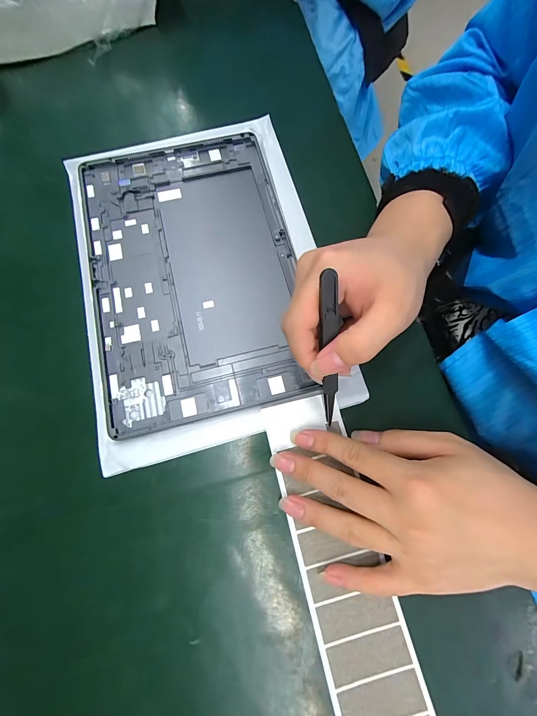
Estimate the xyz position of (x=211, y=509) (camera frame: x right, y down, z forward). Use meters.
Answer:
(-0.040, 0.106, 0.216)

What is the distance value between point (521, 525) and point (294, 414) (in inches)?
5.69

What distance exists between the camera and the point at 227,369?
23.7 cm

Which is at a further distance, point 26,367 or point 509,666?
point 26,367

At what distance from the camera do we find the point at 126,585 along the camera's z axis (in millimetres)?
203

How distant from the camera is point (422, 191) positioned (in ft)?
0.73

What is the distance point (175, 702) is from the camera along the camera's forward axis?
0.610 ft

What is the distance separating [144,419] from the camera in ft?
0.74

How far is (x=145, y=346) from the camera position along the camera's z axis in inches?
9.49

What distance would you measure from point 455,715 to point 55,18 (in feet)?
2.20

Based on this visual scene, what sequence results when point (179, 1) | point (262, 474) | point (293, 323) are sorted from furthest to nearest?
point (179, 1) > point (262, 474) > point (293, 323)

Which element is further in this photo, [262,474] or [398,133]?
[398,133]

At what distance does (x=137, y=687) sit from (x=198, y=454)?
13.7 cm

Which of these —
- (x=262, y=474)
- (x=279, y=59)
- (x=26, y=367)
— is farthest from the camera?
(x=279, y=59)

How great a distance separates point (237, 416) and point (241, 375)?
30mm

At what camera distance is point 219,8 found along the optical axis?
15.44 inches

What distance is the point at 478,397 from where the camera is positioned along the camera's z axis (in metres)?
0.26

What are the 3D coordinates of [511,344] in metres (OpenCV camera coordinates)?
(0.156, -0.008, 0.199)

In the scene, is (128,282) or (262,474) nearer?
(262,474)

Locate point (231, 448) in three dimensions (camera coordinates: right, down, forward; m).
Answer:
(-0.027, 0.066, 0.224)

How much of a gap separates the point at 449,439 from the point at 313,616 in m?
0.14

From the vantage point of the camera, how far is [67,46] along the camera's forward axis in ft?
1.11

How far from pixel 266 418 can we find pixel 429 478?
4.31 inches
